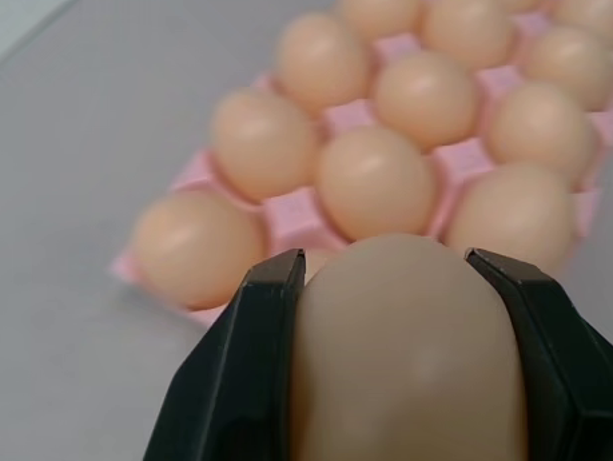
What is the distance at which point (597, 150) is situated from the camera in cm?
18.5

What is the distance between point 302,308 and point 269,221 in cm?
9.9

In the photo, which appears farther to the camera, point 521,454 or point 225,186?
point 225,186

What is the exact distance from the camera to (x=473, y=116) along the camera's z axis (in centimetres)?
19.1

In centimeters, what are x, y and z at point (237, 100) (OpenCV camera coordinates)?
(-2.3, -4.4, 18.0)

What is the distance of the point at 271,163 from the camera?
0.585 feet

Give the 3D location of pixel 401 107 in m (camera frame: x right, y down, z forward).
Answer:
(0.033, -0.043, 0.182)

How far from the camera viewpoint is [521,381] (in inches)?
2.73

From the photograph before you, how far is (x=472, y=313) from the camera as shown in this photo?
0.073 metres

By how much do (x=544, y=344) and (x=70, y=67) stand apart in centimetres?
25.3

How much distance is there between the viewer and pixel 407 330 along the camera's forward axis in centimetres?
7.0

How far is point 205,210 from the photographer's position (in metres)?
0.164

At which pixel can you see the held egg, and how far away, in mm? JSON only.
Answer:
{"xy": [406, 386], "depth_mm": 67}

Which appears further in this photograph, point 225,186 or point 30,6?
point 30,6

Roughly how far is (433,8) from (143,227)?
0.145 meters

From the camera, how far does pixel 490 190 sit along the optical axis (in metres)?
0.160

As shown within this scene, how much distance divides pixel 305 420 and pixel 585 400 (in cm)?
3.4

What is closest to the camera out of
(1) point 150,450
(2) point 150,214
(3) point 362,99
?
(1) point 150,450
